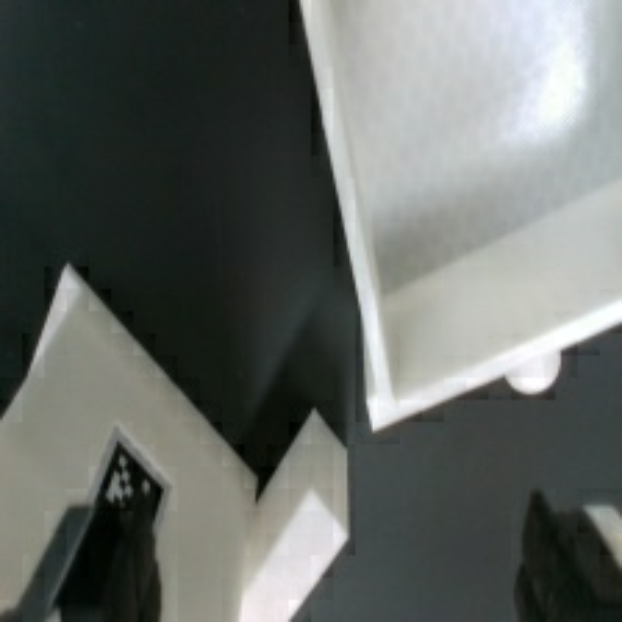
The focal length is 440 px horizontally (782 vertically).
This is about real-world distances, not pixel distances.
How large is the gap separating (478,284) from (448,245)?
0.017m

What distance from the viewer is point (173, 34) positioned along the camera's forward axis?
0.158 m

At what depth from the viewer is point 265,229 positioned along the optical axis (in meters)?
0.177

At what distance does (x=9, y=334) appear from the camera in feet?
0.643

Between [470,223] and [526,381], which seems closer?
[526,381]

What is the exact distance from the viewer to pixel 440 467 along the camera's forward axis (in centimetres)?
20.6

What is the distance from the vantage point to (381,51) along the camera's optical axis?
154 mm

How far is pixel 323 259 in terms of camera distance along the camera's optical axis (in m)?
0.179

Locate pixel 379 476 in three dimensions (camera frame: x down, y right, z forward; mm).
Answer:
(46, 30, 209)

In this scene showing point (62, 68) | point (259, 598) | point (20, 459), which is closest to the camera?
point (20, 459)

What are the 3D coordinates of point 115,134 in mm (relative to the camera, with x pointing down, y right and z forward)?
(-37, -77, 169)

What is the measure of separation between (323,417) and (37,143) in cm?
13.2

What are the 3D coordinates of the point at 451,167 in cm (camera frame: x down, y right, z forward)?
(-2.9, 5.1, 16.4)

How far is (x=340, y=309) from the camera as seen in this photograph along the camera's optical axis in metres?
0.185

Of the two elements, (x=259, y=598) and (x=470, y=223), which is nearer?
(x=470, y=223)

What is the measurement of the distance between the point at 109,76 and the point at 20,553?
0.314 feet

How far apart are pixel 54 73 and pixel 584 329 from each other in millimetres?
188

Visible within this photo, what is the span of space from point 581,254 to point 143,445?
164 mm

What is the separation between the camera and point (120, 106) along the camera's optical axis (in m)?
0.166

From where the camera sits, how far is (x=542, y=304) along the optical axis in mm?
140

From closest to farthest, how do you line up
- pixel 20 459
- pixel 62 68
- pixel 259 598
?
pixel 20 459
pixel 62 68
pixel 259 598

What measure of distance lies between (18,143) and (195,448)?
98mm
